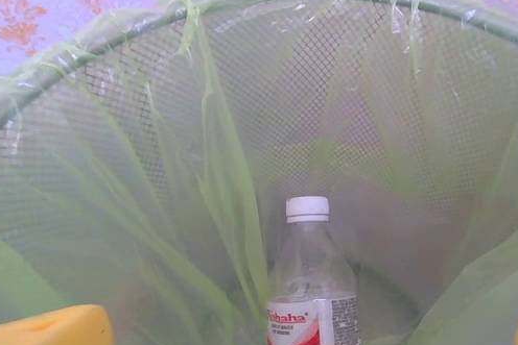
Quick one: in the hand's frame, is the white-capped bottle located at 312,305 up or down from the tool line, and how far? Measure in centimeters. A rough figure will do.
It's 12 centimeters down.
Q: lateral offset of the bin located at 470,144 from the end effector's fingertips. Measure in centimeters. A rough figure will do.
It's 8 centimeters right.
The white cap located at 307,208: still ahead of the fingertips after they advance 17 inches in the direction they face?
no
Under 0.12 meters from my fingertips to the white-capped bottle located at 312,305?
no
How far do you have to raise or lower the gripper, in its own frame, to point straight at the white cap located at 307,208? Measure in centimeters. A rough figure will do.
Move 8 centimeters down.
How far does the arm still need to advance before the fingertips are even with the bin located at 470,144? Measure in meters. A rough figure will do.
That'd be 0.13 meters.
